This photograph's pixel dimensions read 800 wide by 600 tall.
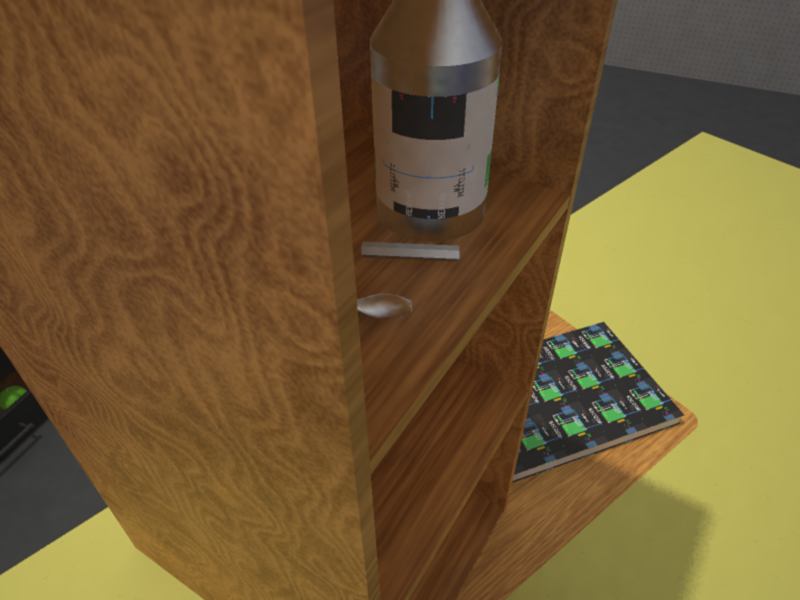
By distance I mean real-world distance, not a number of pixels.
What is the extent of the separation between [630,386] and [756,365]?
0.595 feet

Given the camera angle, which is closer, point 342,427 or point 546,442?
point 342,427

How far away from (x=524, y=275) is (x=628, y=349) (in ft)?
1.414

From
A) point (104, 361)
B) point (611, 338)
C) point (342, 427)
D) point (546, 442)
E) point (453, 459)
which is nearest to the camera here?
point (342, 427)

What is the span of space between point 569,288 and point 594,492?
1.058 feet

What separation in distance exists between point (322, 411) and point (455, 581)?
432 millimetres

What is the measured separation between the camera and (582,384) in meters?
0.728

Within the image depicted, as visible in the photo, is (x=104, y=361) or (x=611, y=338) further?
(x=611, y=338)

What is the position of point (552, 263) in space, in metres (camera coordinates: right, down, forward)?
(0.100, -0.024, 0.403)

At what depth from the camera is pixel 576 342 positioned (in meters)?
0.777

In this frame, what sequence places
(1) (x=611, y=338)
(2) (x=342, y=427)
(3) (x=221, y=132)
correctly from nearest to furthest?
(3) (x=221, y=132) < (2) (x=342, y=427) < (1) (x=611, y=338)

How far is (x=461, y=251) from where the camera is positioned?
32.7 centimetres

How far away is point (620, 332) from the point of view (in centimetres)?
81.3

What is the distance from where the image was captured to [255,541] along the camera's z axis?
1.153 feet

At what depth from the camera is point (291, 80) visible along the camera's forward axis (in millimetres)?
126

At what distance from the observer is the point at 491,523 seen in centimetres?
61.0

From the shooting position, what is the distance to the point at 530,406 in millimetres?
705

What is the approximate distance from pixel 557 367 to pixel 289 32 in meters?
0.677

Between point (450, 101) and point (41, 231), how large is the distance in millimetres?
182

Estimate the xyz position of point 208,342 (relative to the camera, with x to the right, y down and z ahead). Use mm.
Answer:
(-70, 16, 224)

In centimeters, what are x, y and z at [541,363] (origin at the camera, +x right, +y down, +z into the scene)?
(17.4, 7.8, 75.2)

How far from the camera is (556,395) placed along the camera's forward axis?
0.716 metres

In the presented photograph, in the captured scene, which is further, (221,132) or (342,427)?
(342,427)
